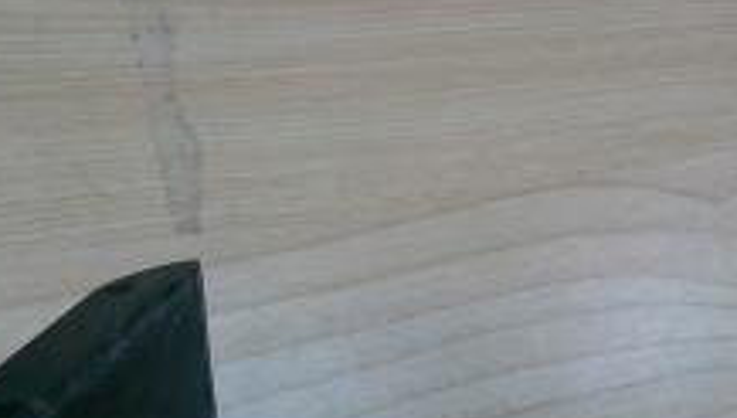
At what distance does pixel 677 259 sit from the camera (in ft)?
0.52

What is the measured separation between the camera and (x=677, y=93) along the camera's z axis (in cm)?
19.4

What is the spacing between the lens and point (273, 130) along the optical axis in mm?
176

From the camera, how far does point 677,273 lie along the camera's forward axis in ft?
0.51

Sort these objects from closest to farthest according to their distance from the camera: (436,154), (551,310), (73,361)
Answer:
1. (73,361)
2. (551,310)
3. (436,154)

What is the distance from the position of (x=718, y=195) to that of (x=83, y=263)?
0.466ft

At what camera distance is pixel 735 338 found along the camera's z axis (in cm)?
14.6

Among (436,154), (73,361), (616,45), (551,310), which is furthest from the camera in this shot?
(616,45)

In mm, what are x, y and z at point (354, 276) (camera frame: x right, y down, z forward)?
(-2, 14, 151)

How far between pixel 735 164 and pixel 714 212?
0.02 metres

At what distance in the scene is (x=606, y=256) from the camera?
15.7 cm

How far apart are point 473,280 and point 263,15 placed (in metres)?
0.10

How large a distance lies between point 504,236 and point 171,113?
0.08 m

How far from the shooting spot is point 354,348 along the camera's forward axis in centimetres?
14.1

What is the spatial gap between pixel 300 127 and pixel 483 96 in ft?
0.15

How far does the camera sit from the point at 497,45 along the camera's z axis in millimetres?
201

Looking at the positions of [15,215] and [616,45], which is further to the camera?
[616,45]

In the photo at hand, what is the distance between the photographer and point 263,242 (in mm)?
156

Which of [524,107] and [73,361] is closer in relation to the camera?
[73,361]

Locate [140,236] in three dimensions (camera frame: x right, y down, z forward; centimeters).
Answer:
(-4.5, 0.6, 15.5)

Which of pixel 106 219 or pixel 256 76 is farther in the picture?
pixel 256 76

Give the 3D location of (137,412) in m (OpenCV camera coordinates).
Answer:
(-0.024, 0.022, 0.079)

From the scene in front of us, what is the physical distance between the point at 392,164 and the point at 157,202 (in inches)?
2.01
